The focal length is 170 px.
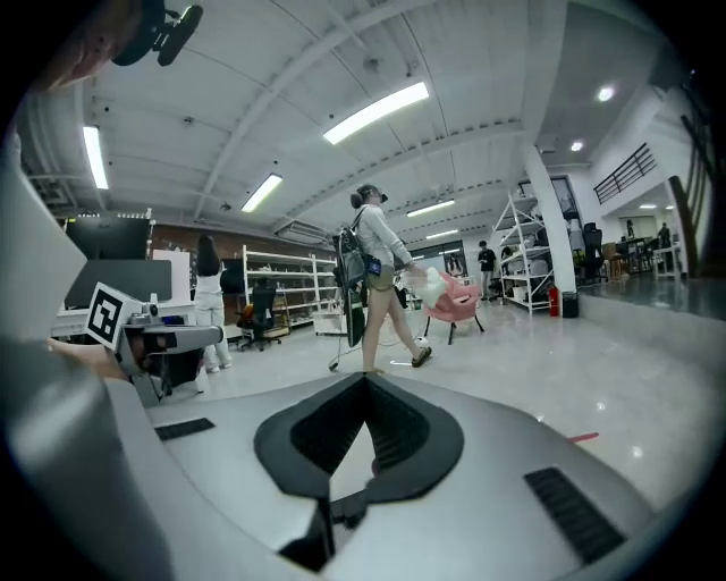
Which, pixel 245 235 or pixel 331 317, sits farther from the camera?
pixel 245 235

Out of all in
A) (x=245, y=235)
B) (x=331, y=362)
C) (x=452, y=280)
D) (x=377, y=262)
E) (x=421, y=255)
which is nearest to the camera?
(x=377, y=262)

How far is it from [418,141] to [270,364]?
3.713 meters

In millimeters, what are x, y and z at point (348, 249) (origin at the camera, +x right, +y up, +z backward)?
(-114, 281, -1162)

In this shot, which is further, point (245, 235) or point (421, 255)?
point (421, 255)

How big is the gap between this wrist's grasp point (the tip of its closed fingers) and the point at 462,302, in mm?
2064

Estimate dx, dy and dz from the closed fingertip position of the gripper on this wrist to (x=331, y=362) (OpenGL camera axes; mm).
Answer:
(-348, -720, -1615)

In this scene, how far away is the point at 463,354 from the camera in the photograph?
4.749ft

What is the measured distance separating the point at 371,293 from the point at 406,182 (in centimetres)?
327.4

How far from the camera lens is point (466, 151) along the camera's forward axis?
7.560ft

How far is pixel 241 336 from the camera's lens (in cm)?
344.7

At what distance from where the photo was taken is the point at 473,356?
1347 millimetres

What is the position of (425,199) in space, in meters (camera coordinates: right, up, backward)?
(1.592, 2.382, -4.065)

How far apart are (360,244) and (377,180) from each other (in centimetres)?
276.6

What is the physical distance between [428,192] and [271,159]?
3424mm

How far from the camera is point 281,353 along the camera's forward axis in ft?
7.371

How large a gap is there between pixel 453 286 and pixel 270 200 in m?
3.893

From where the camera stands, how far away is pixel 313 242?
5.368 metres

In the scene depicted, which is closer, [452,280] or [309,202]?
[452,280]

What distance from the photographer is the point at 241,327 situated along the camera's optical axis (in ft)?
8.283

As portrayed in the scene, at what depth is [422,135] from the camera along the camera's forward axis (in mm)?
2015

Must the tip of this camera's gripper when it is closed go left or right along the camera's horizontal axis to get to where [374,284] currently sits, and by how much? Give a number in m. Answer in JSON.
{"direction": "right", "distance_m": 0.072}

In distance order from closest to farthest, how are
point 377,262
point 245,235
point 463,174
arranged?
point 377,262 → point 463,174 → point 245,235

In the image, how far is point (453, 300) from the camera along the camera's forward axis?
1.786 m

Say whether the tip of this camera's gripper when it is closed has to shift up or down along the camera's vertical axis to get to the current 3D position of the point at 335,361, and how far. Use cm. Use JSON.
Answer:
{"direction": "down", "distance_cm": 72.6}

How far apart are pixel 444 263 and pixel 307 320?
177.05 inches

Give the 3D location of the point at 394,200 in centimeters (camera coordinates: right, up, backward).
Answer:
(73.3, 227.4, -403.6)
